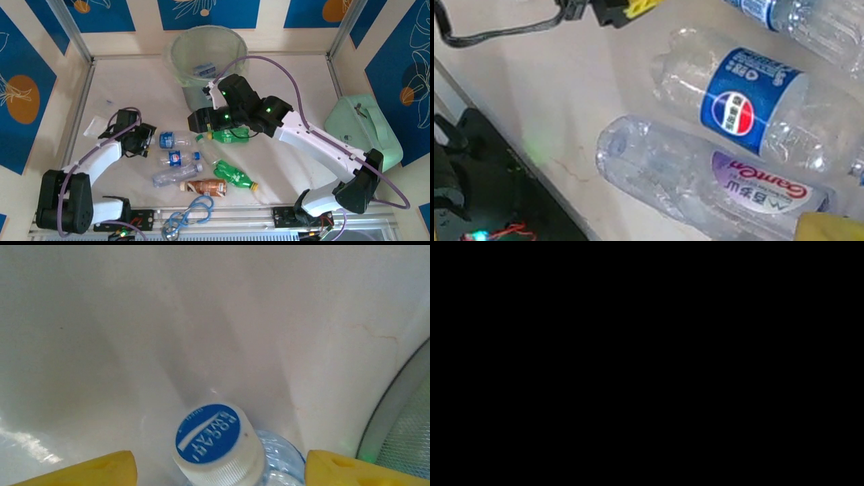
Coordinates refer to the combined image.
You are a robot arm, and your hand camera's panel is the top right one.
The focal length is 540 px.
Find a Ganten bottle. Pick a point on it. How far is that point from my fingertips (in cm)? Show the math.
Where the fingertips would meet: at (614, 237), depth ~ 9.4 cm
Ganten bottle: at (719, 182), depth ~ 31.4 cm
Ahead = object depth - fingertip depth = 31.4 - 9.4 = 22.0 cm
Right of the fingertips ~ 6.5 cm
Down from the fingertips ~ 4.7 cm
Distance = sqrt(ahead**2 + right**2 + down**2) = sqrt(22.0**2 + 6.5**2 + 4.7**2) = 23.4 cm
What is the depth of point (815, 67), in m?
0.344
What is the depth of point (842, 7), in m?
0.311
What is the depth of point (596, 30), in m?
0.468
